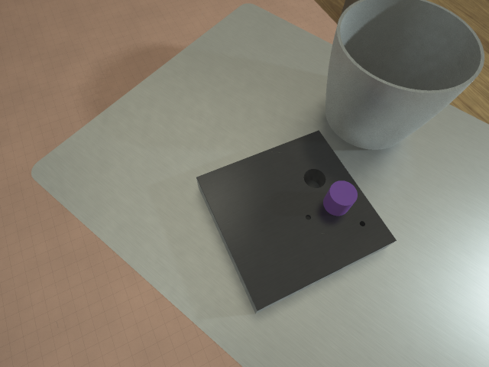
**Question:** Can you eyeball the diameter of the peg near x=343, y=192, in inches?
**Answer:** 1.1

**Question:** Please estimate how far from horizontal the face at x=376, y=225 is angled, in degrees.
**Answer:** 0

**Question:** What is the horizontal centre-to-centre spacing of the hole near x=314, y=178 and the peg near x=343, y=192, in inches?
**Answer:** 1.5

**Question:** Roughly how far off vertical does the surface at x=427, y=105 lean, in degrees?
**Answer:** 4

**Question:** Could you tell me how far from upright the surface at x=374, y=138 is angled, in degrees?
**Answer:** 12

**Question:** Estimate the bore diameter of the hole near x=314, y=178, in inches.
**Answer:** 1.0

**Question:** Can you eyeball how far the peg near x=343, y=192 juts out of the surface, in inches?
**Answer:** 1.1

